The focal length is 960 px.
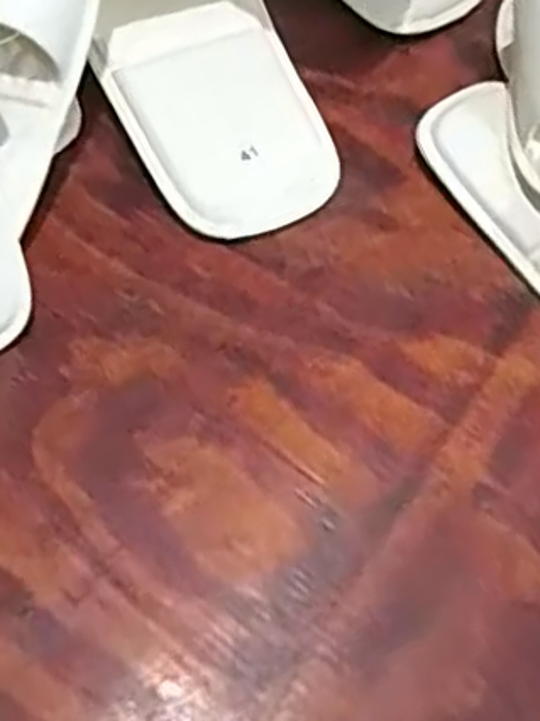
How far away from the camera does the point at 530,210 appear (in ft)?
1.499

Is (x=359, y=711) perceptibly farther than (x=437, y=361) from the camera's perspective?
No

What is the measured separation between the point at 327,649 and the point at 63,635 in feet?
0.323

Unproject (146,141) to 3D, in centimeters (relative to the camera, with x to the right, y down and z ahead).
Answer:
(-6.1, -10.8, 46.5)

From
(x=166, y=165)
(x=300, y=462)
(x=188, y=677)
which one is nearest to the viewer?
(x=188, y=677)

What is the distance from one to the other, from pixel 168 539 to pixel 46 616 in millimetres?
54

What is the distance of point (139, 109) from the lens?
0.470m

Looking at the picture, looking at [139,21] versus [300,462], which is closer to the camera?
[300,462]

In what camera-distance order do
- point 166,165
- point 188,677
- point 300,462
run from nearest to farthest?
point 188,677 < point 300,462 < point 166,165

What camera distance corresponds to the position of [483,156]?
18.36 inches

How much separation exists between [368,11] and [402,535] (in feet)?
0.931

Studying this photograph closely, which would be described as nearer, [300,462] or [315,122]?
[300,462]

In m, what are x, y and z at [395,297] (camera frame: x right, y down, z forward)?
(0.057, -0.030, 0.449)

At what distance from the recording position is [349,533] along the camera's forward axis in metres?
0.398

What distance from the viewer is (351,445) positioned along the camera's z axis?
41.5 centimetres

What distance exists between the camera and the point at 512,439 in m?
0.421

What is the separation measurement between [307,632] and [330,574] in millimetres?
23

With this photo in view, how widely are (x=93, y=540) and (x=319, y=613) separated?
0.091 m

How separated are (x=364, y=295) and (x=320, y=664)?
0.525 ft

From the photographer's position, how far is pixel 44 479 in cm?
39.9

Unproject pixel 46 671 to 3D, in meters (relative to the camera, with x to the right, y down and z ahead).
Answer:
(-0.083, 0.113, 0.368)

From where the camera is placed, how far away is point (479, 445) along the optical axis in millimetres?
419

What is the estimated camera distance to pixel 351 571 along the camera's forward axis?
1.283ft
